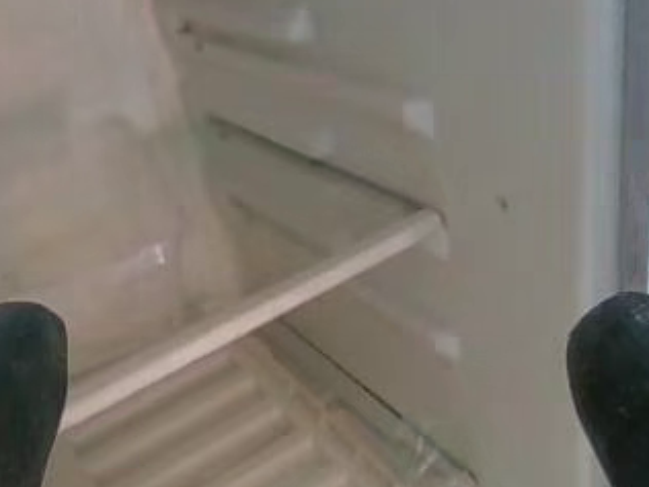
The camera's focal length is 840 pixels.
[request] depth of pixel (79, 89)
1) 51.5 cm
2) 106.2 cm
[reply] 1)
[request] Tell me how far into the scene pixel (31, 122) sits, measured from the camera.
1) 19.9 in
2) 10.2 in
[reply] 1)
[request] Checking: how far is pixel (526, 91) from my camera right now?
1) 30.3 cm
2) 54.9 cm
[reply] 1)
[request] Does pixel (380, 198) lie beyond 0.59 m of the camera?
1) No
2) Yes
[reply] 1)
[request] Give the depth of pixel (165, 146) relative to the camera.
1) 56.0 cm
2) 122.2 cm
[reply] 1)
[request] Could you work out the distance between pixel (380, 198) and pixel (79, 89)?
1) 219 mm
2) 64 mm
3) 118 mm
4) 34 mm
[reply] 1)
